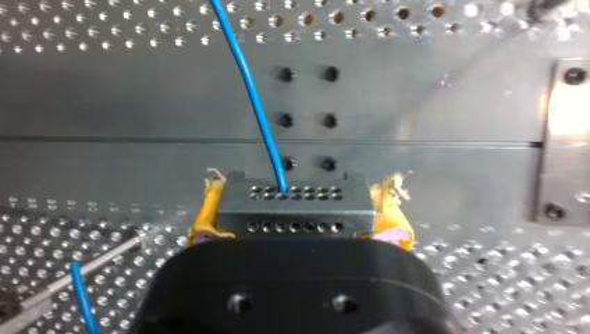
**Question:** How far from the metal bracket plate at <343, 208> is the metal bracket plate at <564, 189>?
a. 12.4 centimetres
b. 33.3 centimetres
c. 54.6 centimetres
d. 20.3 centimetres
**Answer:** d

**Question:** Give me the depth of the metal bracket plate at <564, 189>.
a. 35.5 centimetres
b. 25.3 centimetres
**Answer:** b

